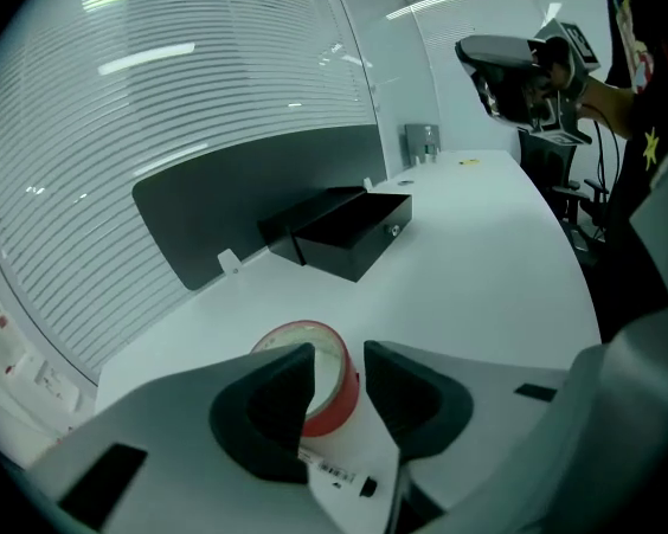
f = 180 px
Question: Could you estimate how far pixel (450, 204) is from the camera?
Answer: ~15 inches.

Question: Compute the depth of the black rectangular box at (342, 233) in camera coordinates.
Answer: ~15 inches.

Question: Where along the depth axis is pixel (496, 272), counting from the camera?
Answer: ~8 inches.

